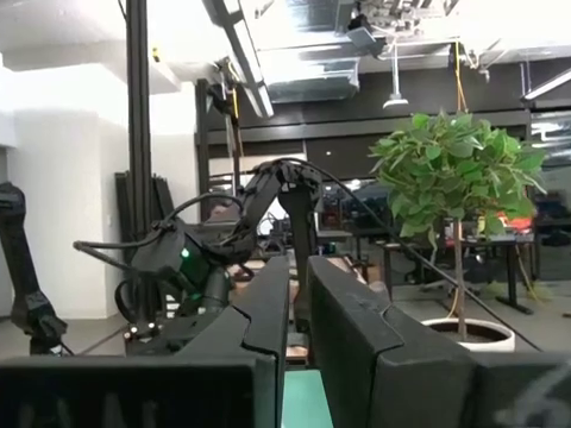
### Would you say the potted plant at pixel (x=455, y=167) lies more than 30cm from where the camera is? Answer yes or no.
yes

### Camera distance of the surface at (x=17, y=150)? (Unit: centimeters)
Estimated at 426.0cm.

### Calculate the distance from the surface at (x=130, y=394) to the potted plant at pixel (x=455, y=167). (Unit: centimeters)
About 54.9cm, straight-line.

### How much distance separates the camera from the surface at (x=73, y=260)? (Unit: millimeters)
4183mm or so.

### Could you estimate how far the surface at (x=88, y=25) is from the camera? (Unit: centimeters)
Its depth is about 371.7cm.

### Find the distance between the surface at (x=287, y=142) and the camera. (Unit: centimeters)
Around 500.6cm.

